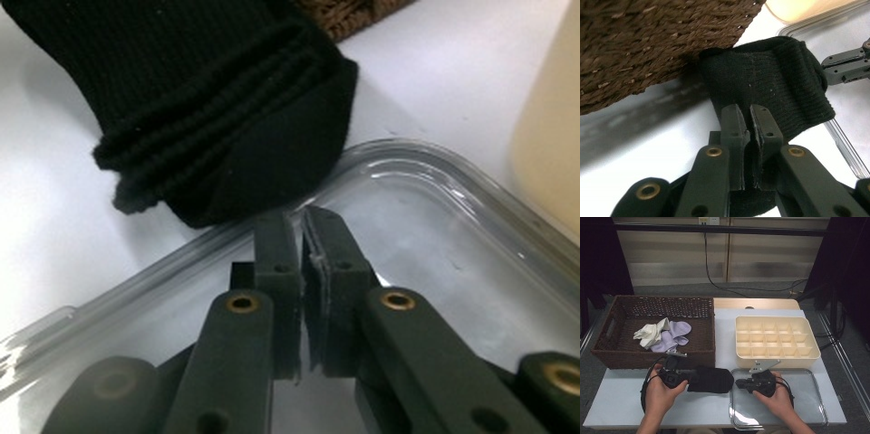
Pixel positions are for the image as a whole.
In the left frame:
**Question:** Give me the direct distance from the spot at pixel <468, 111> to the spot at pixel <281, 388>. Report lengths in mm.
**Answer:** As the crow flies, the spot at pixel <468, 111> to the spot at pixel <281, 388> is 112 mm.

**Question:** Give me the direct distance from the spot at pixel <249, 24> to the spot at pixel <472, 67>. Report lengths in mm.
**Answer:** As the crow flies, the spot at pixel <249, 24> to the spot at pixel <472, 67> is 90 mm.

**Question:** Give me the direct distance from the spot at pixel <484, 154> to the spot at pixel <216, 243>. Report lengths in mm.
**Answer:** As the crow flies, the spot at pixel <484, 154> to the spot at pixel <216, 243> is 92 mm.

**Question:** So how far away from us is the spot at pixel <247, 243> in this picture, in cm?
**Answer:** The spot at pixel <247, 243> lies at roughly 12.0 cm from the camera.

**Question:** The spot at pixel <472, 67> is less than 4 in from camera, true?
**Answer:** no

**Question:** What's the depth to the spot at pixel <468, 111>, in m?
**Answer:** The spot at pixel <468, 111> sits 0.143 m from the camera.

